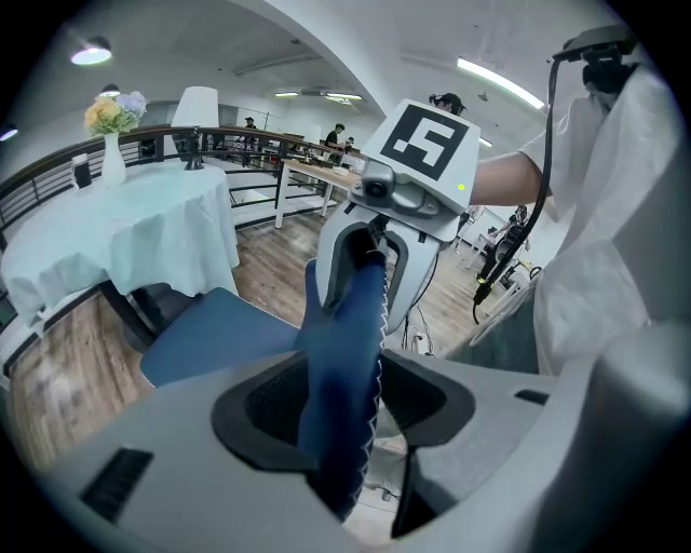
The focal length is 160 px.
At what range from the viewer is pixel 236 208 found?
164.7 cm

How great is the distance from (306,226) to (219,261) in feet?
5.245

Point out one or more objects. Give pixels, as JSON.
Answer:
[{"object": "table", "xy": [119, 233]}, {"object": "seat", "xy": [212, 334]}]

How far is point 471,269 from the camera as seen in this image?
9.685ft

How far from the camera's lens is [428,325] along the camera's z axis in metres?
1.346

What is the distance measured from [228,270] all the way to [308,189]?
310.1 cm

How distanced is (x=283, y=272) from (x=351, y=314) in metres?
1.251

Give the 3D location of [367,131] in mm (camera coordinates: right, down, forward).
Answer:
(833, -4867, 4481)

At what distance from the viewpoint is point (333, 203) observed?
118.46 inches

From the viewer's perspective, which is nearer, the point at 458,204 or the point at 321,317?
the point at 458,204

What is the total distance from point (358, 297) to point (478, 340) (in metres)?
0.396

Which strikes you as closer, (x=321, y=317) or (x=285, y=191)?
(x=321, y=317)

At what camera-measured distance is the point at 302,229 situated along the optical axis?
1937 mm

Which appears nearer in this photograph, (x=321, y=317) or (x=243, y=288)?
(x=321, y=317)

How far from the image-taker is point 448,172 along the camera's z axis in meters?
0.090

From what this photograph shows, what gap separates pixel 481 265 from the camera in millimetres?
3456

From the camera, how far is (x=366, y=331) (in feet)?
0.351

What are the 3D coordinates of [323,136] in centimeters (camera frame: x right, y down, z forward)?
(-72.0, -499.2, 487.5)
